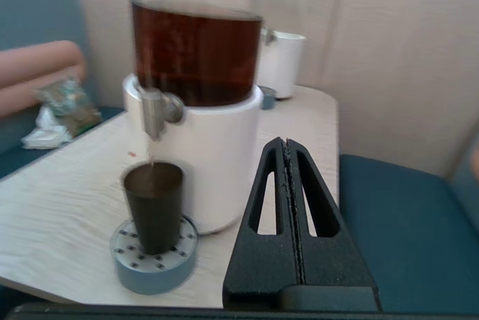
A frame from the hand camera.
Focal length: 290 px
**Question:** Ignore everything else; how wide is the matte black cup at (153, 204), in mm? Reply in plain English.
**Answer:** The estimated width of the matte black cup at (153, 204) is 64 mm.

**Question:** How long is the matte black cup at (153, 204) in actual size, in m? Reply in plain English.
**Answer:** The estimate for the length of the matte black cup at (153, 204) is 0.124 m.

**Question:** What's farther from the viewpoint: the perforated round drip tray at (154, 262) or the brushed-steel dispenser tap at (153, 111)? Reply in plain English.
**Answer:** Of the perforated round drip tray at (154, 262) and the brushed-steel dispenser tap at (153, 111), the more remote from the camera is the perforated round drip tray.

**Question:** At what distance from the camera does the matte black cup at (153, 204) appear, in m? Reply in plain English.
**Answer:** The matte black cup at (153, 204) is at a depth of 0.345 m.

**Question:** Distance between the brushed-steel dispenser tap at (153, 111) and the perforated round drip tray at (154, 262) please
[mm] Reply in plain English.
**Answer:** The perforated round drip tray at (154, 262) lies at a distance from the brushed-steel dispenser tap at (153, 111) of about 207 mm.

